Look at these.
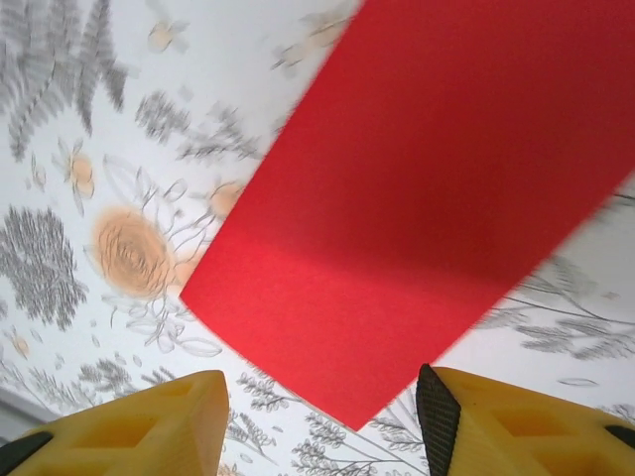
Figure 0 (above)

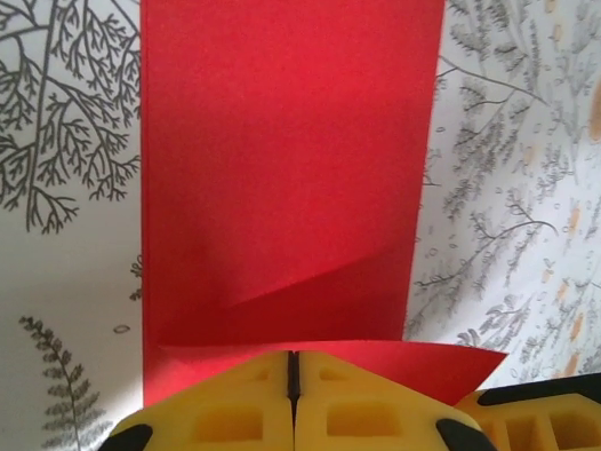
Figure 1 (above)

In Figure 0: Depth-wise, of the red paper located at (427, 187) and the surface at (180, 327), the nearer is the red paper located at (427, 187).
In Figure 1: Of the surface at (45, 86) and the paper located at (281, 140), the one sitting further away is the paper located at (281, 140).
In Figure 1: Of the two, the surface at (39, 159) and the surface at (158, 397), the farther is the surface at (158, 397).
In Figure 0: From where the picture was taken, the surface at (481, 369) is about 14.0 cm away.
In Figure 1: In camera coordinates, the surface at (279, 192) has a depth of 10.9 cm.
